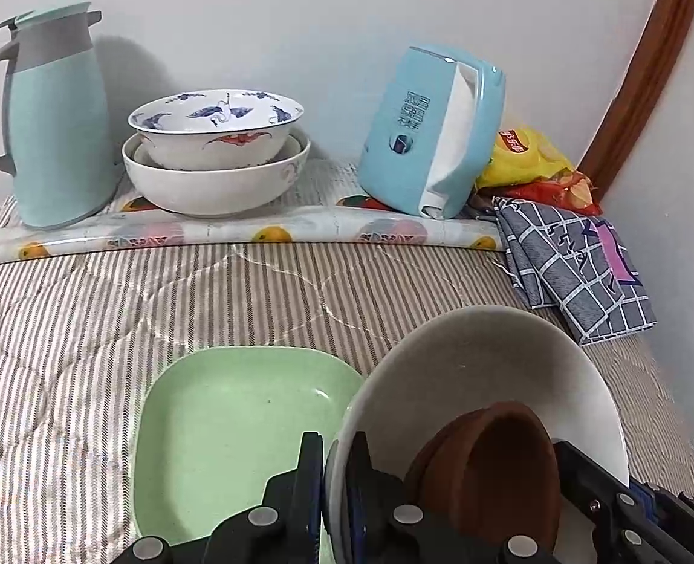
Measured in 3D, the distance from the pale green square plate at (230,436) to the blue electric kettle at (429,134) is 35 cm.
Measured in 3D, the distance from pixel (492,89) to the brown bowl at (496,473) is 33 cm.
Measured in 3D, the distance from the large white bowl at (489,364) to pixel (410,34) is 47 cm.
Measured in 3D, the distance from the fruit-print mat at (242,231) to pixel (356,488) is 29 cm.
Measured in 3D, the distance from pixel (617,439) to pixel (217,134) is 33 cm.
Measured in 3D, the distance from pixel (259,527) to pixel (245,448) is 16 cm.
